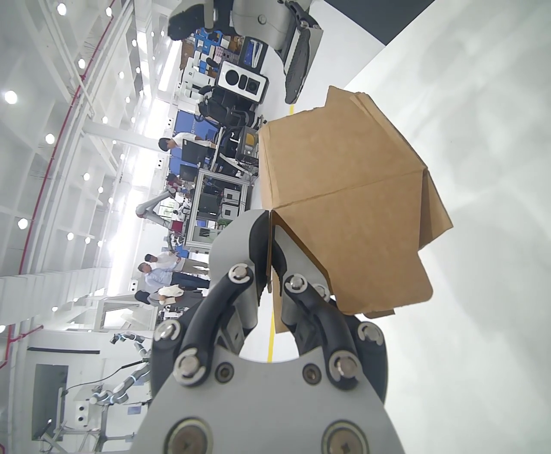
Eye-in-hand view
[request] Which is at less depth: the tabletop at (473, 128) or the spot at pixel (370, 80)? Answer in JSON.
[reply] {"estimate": "tabletop at (473, 128)"}
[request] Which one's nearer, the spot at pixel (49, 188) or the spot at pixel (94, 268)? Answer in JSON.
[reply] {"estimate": "spot at pixel (49, 188)"}
